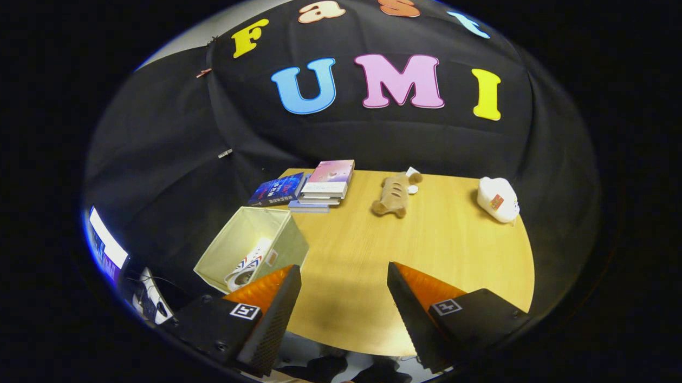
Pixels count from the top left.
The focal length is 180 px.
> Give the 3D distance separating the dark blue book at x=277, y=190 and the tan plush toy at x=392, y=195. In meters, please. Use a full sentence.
The 3D distance between the dark blue book at x=277, y=190 and the tan plush toy at x=392, y=195 comes to 0.479 meters.
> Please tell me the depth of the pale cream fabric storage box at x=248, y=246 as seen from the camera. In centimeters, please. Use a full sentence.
Relative to the camera, the pale cream fabric storage box at x=248, y=246 sits at a depth of 50.8 centimeters.
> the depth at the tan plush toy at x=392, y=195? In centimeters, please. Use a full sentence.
The tan plush toy at x=392, y=195 lies at roughly 57.5 centimeters from the camera.
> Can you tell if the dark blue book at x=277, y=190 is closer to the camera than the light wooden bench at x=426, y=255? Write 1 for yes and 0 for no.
0
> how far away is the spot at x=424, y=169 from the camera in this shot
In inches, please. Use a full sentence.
The distance between the lens and the spot at x=424, y=169 is 31.5 inches.
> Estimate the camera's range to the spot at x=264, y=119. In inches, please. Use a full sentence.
The estimated depth of the spot at x=264, y=119 from the camera is 35.3 inches.
